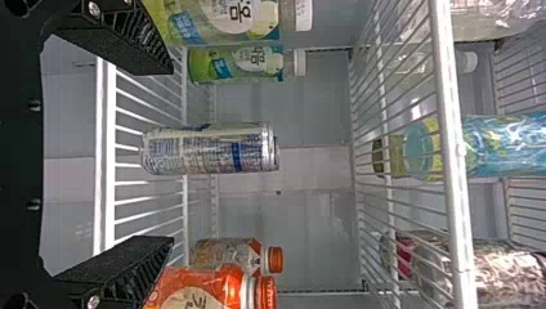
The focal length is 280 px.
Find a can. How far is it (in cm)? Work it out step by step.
Position in the image: (207, 148)
Edges: (208, 124), (210, 173)
Apparent size = √((210 - 208)² + (173 - 124)²) = 49 px
True size ≈ 5.1 cm
Depth = focal length · true size / apparent size = 280 · 5.1 / 49 = 29.1 cm
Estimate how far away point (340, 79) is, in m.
0.569
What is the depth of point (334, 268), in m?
0.544
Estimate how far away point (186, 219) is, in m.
0.384
